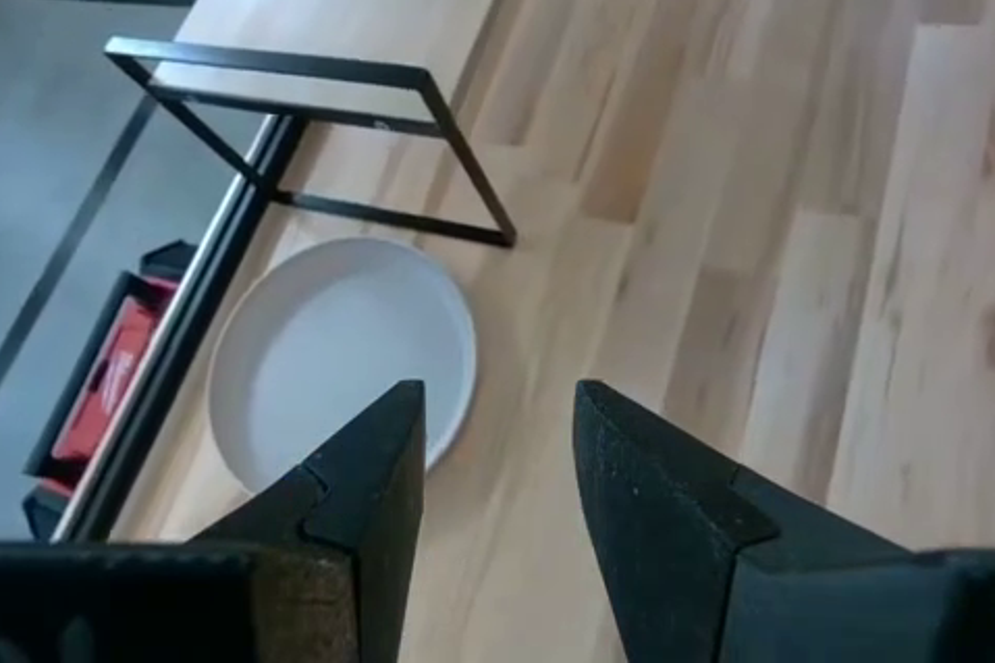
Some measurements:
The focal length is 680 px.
Question: The grey-white plate at (343, 356): how far in front of the fingers, along the direction the hand points? Tell me briefly.
Answer: About 314 mm along the axis.

Question: Relative to the gripper, is the grey-white plate at (343, 356) on the left? (yes/no)
Answer: Yes.

